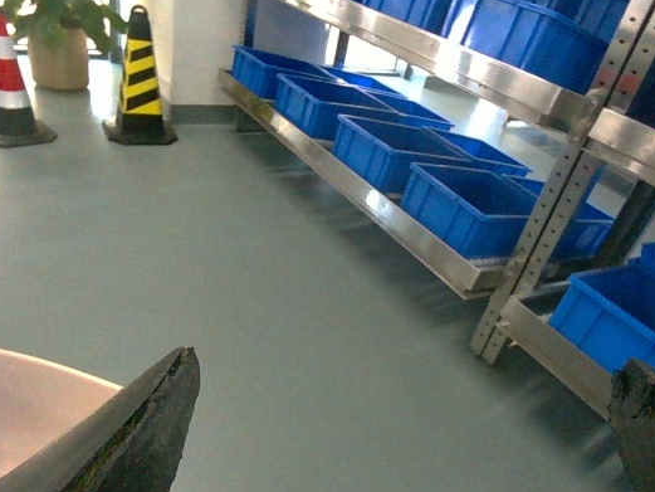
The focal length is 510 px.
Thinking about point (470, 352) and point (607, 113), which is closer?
point (607, 113)

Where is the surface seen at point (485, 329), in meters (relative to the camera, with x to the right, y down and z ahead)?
(0.531, 0.279, 1.658)

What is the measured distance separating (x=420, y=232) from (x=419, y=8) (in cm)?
69.3

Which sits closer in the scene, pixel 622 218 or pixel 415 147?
pixel 622 218

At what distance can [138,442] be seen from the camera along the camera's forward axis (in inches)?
2.94

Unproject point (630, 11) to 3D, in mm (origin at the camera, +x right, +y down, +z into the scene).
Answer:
(703, -545, 1135)

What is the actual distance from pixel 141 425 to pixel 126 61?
107.37 inches

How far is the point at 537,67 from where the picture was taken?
1270 mm

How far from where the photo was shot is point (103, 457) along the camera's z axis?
69mm

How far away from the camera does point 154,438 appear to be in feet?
0.261

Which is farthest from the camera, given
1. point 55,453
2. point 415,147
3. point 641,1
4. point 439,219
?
point 415,147

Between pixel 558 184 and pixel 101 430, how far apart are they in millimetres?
1458

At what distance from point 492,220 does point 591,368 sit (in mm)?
502

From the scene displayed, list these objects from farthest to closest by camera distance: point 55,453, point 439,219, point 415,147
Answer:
point 415,147, point 439,219, point 55,453

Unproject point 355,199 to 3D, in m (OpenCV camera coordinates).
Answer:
(0.105, -0.174, 1.900)

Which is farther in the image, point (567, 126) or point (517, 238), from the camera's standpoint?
point (517, 238)

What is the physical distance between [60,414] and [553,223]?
1387 mm

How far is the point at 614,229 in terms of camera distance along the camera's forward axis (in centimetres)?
187.2

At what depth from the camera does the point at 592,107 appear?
1.227 meters

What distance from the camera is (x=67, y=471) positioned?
6.7 centimetres

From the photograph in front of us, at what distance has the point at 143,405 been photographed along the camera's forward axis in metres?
0.080

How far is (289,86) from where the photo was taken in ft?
7.367

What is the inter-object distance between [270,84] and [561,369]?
1816 millimetres
